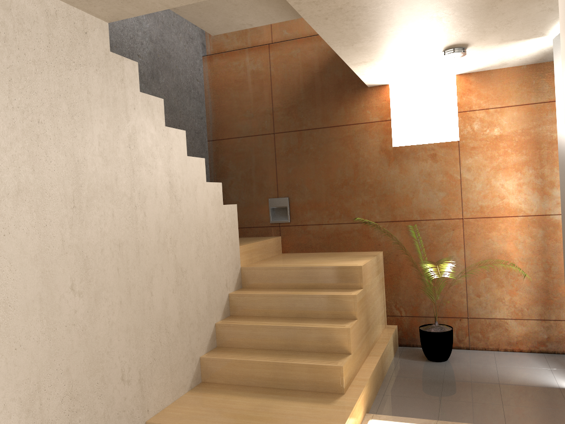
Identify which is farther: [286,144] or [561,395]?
[286,144]

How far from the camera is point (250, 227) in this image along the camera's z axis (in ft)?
17.2

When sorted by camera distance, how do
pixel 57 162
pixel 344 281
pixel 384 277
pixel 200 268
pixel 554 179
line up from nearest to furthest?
pixel 57 162 → pixel 200 268 → pixel 344 281 → pixel 554 179 → pixel 384 277

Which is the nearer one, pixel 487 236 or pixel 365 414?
pixel 365 414

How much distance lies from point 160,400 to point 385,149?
118 inches

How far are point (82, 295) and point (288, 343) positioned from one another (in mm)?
1579

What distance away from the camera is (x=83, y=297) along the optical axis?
2490mm

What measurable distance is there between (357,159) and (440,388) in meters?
2.22

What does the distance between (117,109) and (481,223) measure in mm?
3275

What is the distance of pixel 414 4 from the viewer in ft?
9.07

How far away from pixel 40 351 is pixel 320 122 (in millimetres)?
3447

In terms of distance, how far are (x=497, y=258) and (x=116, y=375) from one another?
335cm

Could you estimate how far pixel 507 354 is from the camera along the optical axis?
4.34 meters

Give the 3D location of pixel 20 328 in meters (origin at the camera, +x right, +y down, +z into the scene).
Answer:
(-1.14, 0.51, 2.13)

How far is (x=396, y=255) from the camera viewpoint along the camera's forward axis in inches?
185

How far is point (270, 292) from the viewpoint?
392 centimetres

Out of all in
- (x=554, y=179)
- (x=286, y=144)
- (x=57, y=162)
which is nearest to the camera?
(x=57, y=162)

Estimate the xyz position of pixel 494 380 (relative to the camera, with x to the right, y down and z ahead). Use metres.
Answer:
(1.62, 1.29, 3.75)

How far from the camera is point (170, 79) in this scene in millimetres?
4771

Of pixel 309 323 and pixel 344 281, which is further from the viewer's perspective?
pixel 344 281

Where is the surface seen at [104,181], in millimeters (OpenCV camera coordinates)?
(-973, -167, 2676)

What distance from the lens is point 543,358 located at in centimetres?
417

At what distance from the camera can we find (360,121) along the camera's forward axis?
4.79 meters
